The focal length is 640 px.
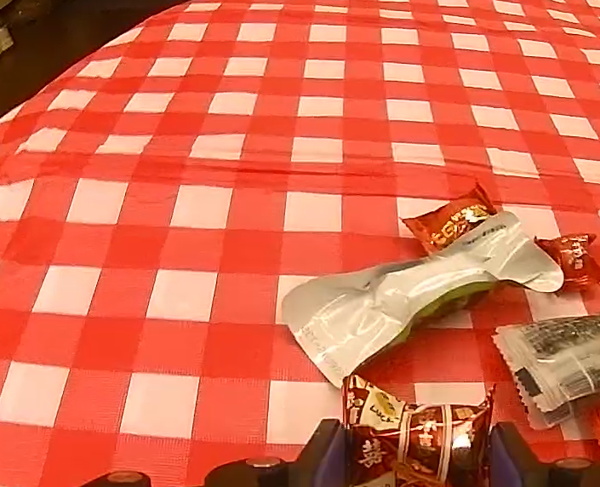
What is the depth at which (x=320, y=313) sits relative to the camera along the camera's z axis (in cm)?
24.3

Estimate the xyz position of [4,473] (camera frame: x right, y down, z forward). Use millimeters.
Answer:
(-111, 80, 204)

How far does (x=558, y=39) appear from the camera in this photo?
0.479 m

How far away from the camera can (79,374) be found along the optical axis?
23.9cm

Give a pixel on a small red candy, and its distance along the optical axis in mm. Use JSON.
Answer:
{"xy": [575, 260], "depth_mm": 262}

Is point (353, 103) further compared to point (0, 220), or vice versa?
point (353, 103)

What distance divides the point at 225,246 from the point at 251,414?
90mm

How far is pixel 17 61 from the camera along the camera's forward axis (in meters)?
2.172

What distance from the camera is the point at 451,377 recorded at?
0.772ft

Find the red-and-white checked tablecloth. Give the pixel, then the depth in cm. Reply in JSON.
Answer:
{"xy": [182, 271], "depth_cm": 28.0}

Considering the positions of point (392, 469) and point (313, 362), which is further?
point (313, 362)

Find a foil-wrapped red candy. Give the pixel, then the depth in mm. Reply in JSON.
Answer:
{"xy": [418, 451], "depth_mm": 140}

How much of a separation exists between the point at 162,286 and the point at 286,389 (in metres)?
0.076

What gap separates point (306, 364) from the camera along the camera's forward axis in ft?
0.796

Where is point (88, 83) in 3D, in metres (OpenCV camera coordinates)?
(-0.149, -0.110, 0.416)

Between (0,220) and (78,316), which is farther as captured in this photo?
(0,220)

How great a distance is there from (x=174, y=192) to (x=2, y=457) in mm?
158

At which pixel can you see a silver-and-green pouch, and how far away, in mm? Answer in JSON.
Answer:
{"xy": [412, 296], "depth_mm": 237}

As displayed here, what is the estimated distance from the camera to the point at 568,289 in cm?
26.7

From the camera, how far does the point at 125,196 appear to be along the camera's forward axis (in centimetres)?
31.6

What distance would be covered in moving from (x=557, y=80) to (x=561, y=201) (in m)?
0.157
